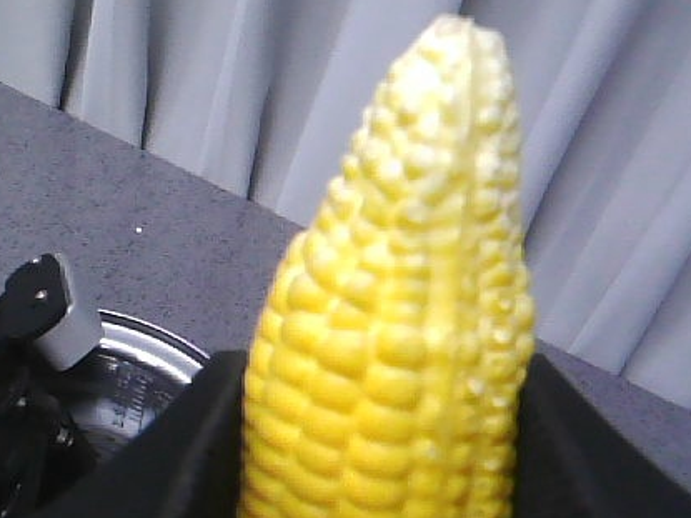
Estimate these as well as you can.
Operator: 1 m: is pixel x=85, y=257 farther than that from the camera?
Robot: no
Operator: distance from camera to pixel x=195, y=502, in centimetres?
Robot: 8.4 cm
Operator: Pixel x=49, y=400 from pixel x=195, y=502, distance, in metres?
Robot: 0.324 m
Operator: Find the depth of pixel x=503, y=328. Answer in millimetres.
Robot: 100 mm
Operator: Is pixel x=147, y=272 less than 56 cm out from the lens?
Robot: no
